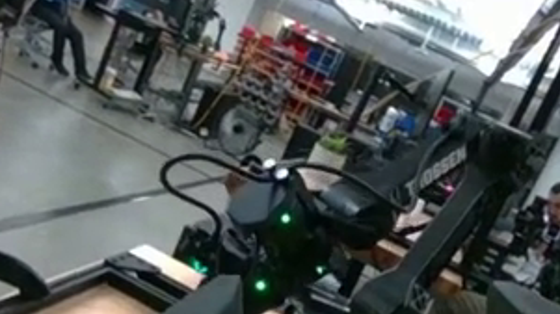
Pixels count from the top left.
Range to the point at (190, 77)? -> 5424 millimetres
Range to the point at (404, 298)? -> 708 millimetres
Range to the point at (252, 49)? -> 5309 millimetres
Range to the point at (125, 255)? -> 901 millimetres
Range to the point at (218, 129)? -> 5417 millimetres
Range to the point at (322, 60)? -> 5179 millimetres
